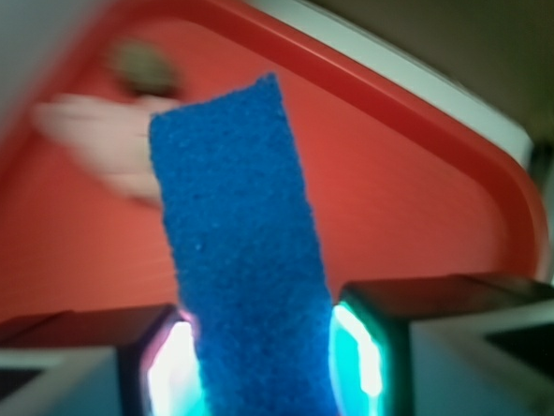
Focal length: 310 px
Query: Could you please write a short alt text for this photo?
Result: A gripper holds a fuzzy blue strip above a red tray with blurry objects in it.
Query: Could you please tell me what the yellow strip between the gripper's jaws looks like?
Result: The strip is blue, not yellow, and looks fuzzy.
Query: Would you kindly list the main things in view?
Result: Blue fuzzy strip, red tray, pale blurry object, brownish roundish object, gripper jaws
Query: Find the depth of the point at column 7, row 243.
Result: 16.9cm
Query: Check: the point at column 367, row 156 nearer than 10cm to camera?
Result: no
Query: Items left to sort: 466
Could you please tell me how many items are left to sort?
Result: There are 466 items left to sort.
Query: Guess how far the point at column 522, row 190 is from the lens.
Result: 18.4cm
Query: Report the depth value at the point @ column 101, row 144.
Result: 17.4cm
